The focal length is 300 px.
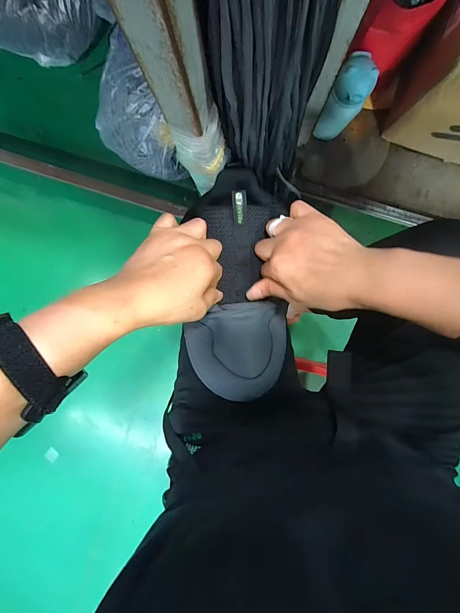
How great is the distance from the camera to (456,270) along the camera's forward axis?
205mm

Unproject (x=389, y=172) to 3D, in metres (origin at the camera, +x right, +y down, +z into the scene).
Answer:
(0.373, -0.314, 0.698)

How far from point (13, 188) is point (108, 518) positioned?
39.60 inches

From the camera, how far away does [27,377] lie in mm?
190

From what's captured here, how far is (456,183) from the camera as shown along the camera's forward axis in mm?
690

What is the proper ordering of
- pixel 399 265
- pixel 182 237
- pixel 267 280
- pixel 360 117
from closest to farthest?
pixel 399 265 < pixel 182 237 < pixel 267 280 < pixel 360 117

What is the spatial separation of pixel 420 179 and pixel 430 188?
3.2 cm

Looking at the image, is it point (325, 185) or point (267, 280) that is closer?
point (267, 280)

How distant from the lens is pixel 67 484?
0.89 metres

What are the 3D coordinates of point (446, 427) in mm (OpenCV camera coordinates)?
(278, 155, 384)

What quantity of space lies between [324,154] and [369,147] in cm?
10.4

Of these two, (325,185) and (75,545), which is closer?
(325,185)

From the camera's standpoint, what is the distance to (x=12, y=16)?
671 millimetres

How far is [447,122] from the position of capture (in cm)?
52.6

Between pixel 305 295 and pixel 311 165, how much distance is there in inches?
21.23

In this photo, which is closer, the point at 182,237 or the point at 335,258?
the point at 335,258

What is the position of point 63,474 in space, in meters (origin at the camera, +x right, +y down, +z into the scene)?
(-0.498, 0.502, 0.892)

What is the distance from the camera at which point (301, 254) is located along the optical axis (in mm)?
266

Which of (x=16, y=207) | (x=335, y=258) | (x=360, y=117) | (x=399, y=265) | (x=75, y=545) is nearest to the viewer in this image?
(x=399, y=265)

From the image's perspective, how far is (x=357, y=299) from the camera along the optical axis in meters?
0.24

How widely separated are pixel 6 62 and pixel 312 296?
44.52 inches

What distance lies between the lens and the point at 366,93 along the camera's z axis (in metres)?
0.52

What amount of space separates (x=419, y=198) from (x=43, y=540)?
1.34 meters
